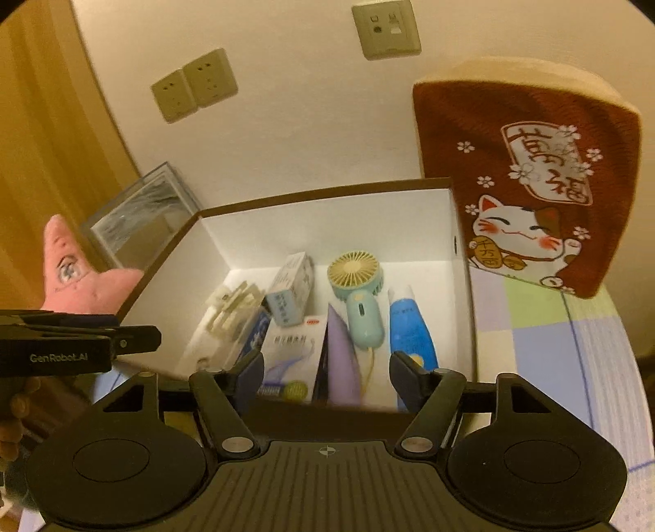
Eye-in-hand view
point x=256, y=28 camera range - 34 cm
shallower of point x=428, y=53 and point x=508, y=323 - point x=508, y=323
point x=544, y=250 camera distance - 26 cm
